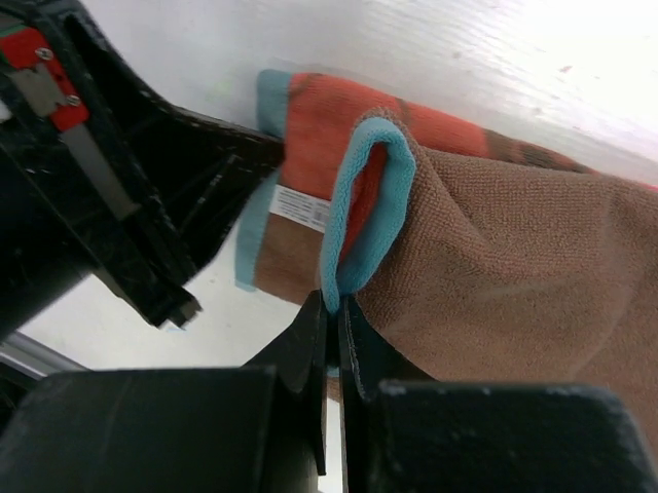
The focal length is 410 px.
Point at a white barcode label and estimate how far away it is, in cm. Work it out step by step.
Pixel: (304, 210)
Opposite edges: (295, 221), (304, 195)
Apparent span = √((304 − 295)² + (221 − 195)²) = 28 px
True span ≈ 1.4 cm
Depth = focal length × true span ÷ apparent span = 410 × 1.4 ÷ 28 = 20.5 cm
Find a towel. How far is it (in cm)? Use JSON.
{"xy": [312, 110], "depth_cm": 18.5}
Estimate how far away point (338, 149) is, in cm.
18.8
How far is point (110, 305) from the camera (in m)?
0.286
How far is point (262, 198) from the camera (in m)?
0.209
